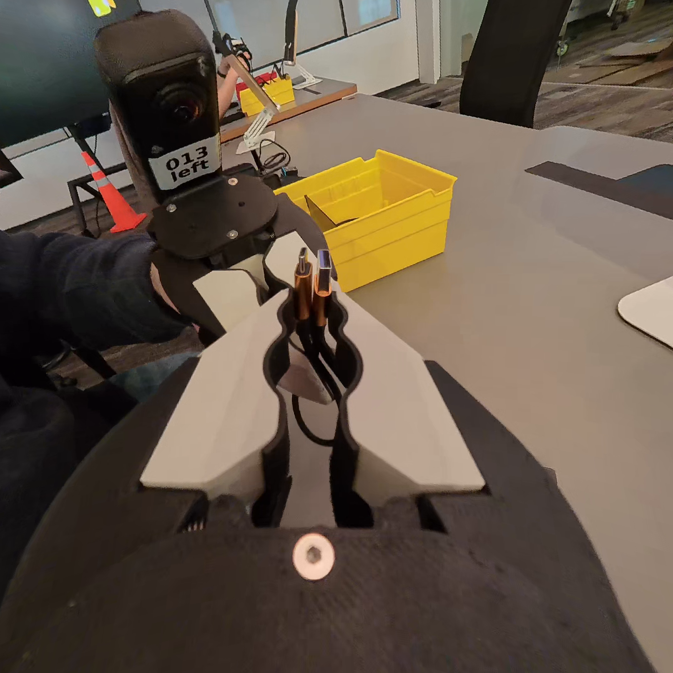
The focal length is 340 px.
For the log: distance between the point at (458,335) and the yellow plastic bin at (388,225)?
about 158 millimetres
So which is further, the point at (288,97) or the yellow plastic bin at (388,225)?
the point at (288,97)
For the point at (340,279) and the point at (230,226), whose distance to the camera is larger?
the point at (340,279)
